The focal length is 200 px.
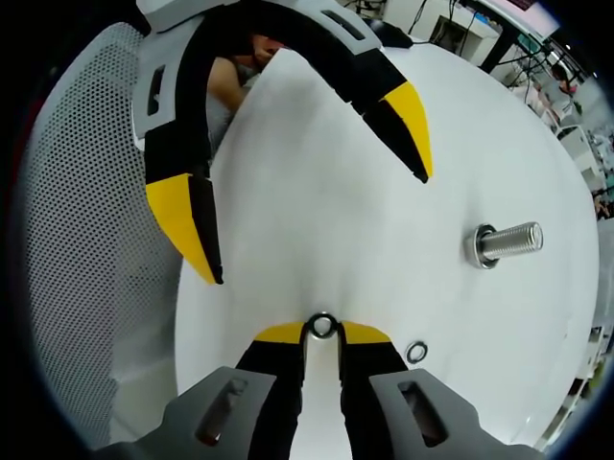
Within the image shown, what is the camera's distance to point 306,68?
15.7 centimetres

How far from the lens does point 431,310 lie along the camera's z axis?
11.8 centimetres

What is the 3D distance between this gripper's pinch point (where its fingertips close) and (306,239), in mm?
60

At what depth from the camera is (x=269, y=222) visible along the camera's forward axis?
0.130 meters

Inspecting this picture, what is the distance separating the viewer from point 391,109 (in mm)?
71

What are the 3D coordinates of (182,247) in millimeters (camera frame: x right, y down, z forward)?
(-51, 5, 68)

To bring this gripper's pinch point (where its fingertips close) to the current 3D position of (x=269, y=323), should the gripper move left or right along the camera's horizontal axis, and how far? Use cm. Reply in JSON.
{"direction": "left", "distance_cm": 3.2}

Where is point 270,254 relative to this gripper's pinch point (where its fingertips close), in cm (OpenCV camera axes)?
(-3.1, -4.9, 0.1)

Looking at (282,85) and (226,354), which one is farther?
(282,85)

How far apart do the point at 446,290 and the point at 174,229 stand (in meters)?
0.165

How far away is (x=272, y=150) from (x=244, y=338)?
133 mm

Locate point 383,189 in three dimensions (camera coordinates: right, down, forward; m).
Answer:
(0.048, -0.032, 0.133)

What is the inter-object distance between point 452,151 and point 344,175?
108 mm

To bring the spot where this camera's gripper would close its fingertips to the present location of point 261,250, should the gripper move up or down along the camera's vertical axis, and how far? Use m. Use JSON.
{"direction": "up", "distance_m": 0.052}

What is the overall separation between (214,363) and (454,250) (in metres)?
0.195

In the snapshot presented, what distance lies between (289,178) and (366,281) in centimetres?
8.5

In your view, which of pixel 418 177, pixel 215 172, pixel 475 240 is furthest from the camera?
pixel 215 172

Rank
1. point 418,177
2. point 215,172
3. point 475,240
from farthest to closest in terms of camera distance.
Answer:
point 215,172
point 475,240
point 418,177

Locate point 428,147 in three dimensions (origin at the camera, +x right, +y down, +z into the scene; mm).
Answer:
(54, -41, 78)

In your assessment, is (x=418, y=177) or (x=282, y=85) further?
(x=282, y=85)

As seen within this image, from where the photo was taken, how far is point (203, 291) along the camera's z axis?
0.122m

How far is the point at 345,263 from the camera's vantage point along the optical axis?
125mm

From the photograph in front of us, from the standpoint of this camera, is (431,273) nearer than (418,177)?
No

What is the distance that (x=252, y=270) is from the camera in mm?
124

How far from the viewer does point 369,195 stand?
13.2 cm

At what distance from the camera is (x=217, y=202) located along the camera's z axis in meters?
0.132
